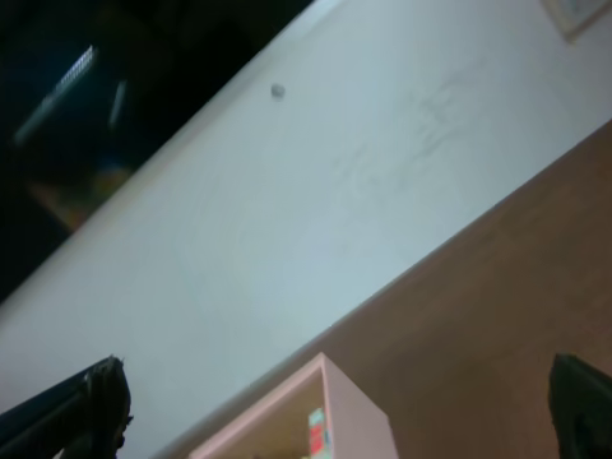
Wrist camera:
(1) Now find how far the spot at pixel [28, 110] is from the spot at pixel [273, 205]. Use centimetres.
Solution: Looks like 37.6cm.
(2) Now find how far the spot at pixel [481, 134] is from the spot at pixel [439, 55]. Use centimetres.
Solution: Looks like 12.5cm.
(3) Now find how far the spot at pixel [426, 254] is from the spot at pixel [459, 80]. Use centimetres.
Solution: Looks like 25.8cm.
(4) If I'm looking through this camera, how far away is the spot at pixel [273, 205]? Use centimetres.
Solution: About 63.1cm.
